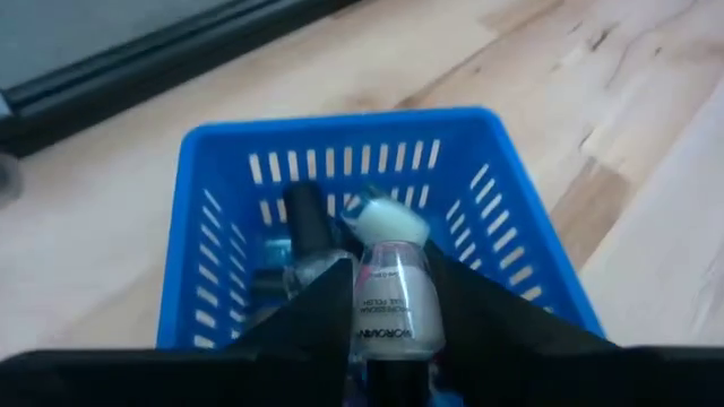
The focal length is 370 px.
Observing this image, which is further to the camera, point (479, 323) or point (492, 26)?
point (492, 26)

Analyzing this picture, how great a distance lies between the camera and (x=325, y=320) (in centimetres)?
6.8

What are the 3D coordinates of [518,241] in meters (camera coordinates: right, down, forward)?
(0.052, 0.012, 0.123)

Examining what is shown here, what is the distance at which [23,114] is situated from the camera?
173mm

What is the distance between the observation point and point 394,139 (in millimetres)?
136

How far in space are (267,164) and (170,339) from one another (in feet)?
0.214

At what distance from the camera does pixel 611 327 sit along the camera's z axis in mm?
156

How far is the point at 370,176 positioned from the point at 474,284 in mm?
73

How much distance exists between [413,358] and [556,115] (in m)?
0.196

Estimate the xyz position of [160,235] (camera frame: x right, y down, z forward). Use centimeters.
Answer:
(-9.2, 1.3, 16.4)

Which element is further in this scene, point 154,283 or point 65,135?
point 65,135

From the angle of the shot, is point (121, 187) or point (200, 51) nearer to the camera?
point (121, 187)

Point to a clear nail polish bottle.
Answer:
[388,296]

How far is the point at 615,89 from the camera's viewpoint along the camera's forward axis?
242 millimetres

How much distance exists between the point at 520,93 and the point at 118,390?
251mm

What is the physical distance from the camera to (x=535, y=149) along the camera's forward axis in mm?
208

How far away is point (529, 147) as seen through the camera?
0.685 ft

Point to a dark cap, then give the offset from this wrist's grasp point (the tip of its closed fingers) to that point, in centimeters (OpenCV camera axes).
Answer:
[304,215], offset (-3.2, -1.6, 2.6)

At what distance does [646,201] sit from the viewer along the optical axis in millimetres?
194
